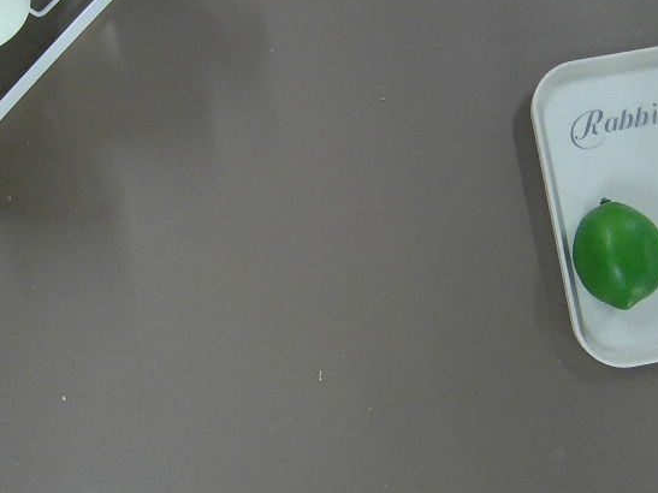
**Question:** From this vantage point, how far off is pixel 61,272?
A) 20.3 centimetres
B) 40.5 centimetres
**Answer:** B

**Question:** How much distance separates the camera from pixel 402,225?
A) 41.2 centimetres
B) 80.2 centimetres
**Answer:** A

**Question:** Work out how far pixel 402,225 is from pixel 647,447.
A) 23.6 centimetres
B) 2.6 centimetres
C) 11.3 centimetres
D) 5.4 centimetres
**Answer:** A

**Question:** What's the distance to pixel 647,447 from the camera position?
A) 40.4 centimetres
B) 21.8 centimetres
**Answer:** A

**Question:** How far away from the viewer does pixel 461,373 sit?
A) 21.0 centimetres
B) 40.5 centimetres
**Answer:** B

